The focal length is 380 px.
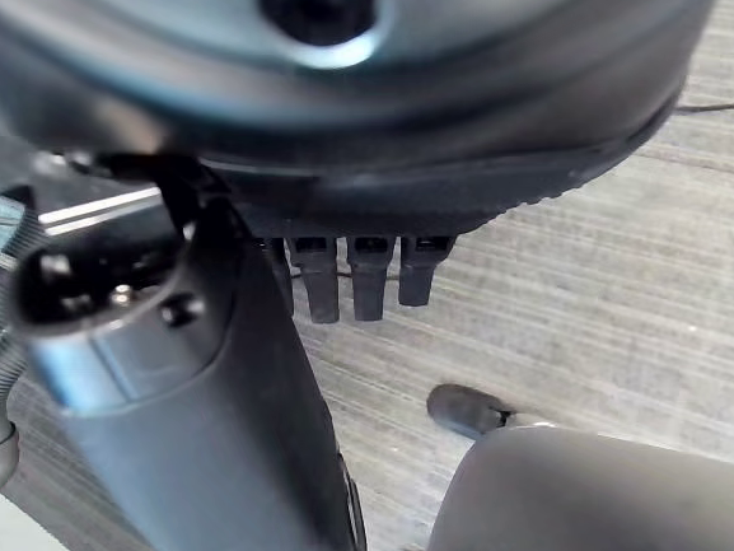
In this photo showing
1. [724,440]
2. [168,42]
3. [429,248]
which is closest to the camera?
[168,42]

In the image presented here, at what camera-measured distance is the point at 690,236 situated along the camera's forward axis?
55.7 centimetres

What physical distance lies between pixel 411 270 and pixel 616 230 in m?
0.569

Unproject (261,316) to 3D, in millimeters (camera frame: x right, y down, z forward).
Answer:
(-17, 7, 60)

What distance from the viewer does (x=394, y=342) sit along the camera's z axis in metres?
0.657

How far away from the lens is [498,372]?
23.63 inches

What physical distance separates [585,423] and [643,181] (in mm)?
362

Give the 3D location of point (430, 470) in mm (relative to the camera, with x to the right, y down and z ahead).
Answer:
(101, 312, 606)

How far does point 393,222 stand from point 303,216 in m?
0.019

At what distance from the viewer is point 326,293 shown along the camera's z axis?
143 mm

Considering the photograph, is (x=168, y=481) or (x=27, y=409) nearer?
(x=168, y=481)

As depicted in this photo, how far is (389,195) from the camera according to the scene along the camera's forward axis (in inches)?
2.61

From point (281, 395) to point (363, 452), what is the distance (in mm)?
649

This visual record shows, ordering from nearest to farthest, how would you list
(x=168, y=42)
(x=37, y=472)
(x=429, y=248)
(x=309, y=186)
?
(x=168, y=42), (x=309, y=186), (x=429, y=248), (x=37, y=472)

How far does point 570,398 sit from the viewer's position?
0.566 meters

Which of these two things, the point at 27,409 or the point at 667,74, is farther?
the point at 27,409

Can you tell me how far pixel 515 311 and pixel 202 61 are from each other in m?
0.622

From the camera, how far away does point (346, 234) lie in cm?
8.6

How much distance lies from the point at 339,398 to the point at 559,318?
38.3cm

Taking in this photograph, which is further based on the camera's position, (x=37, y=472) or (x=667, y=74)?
(x=37, y=472)

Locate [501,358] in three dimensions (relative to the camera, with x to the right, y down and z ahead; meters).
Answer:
(0.209, 0.130, 0.602)

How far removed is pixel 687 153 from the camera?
1.888 feet

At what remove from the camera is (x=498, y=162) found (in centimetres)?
6.0
